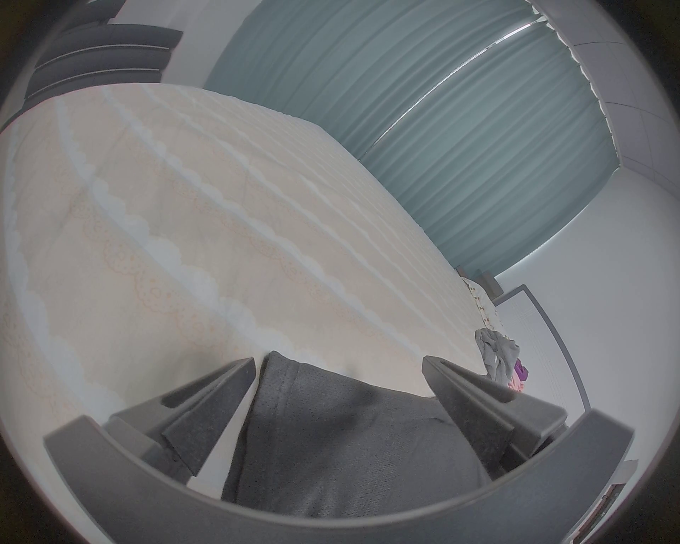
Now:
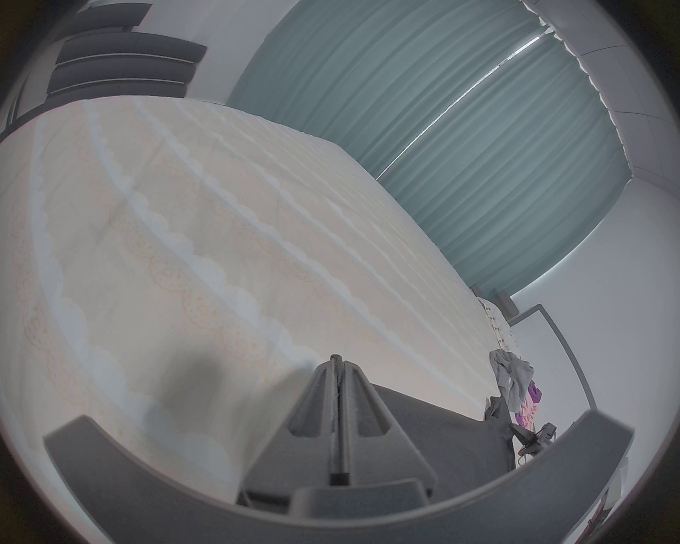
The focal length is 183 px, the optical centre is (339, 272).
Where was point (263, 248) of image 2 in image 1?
[225, 225]
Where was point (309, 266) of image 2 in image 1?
[277, 243]
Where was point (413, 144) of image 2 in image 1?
[397, 124]
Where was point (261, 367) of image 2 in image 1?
[220, 352]
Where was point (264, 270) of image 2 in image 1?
[226, 248]
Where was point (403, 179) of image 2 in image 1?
[387, 159]
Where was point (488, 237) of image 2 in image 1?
[473, 218]
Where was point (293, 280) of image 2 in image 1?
[258, 258]
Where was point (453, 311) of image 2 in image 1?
[438, 290]
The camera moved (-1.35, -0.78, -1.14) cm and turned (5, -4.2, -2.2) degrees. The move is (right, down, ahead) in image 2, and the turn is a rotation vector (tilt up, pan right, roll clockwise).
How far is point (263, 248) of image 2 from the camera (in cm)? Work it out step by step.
Match in image 1: (225, 225)
Lens distortion: too large to triangulate
Depth: about 14.7 cm
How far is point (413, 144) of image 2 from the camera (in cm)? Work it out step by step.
Match in image 1: (397, 124)
Lens distortion: too large to triangulate
Depth: about 113.6 cm
